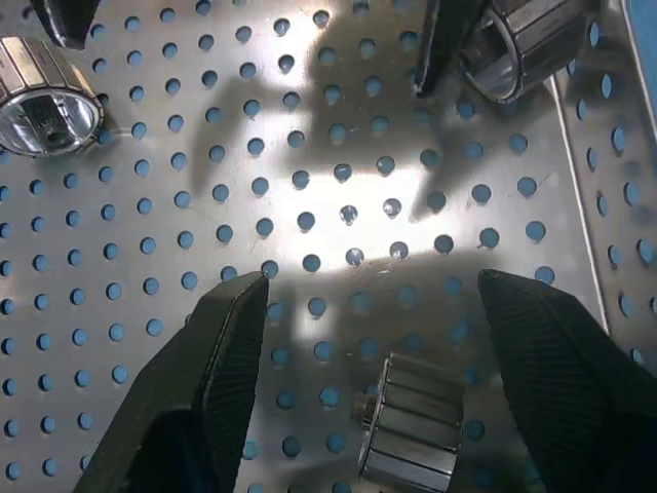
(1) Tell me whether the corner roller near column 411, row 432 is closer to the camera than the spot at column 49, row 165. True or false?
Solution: True
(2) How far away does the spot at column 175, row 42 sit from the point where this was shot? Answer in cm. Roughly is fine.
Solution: 15cm
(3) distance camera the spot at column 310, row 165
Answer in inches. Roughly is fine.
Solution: 6in
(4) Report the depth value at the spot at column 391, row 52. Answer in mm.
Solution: 143mm
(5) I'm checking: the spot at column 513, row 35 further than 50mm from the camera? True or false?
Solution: True
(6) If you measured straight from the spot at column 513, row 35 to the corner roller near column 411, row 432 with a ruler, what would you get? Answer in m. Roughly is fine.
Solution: 0.11m
